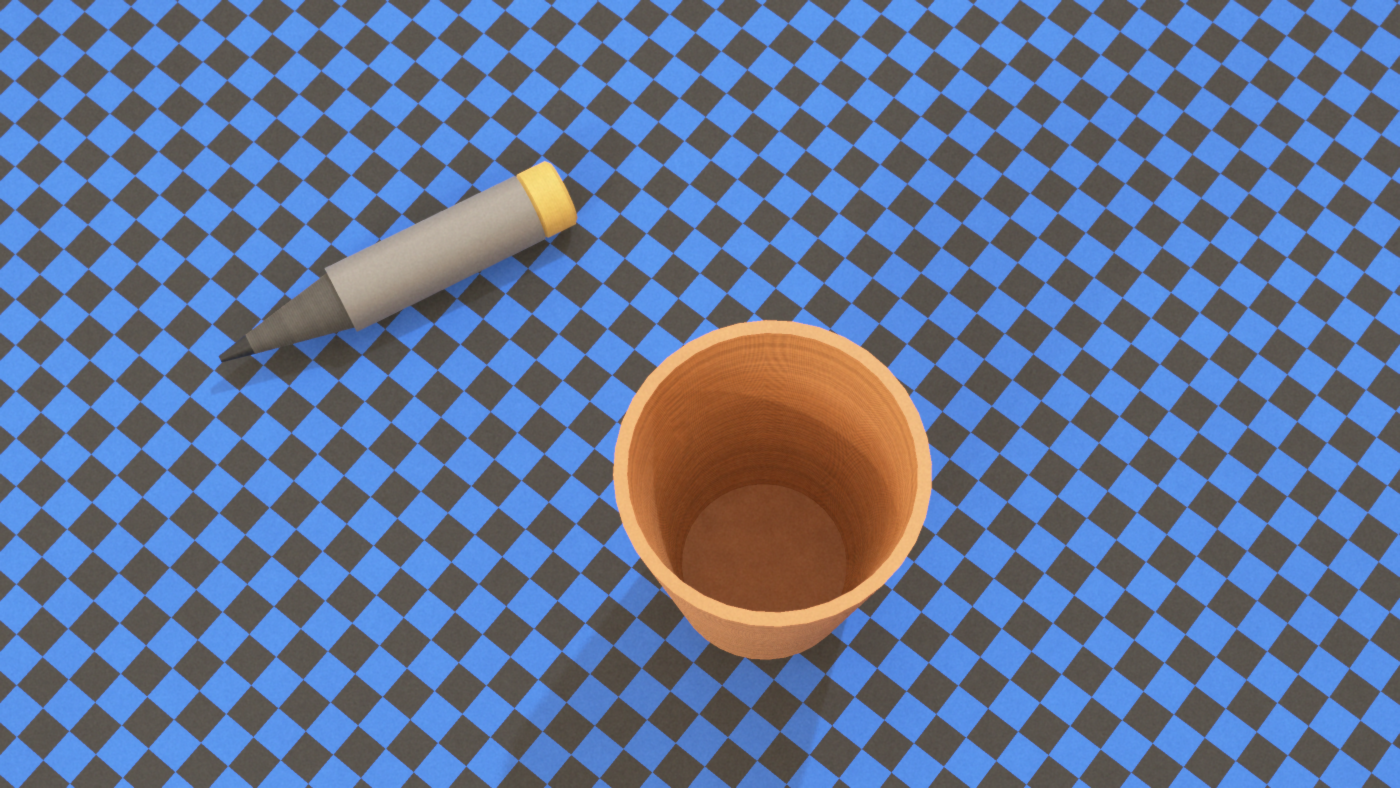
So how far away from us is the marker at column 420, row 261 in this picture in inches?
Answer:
20.9
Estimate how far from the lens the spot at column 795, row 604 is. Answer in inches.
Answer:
20.3
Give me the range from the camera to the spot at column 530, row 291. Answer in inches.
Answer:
21.6
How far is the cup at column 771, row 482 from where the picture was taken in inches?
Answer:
20.6
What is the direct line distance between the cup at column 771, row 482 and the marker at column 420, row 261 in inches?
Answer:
4.3
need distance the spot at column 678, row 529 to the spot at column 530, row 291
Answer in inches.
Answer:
3.3
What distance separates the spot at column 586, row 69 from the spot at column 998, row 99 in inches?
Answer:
4.5
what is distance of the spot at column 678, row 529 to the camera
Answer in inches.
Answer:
20.1
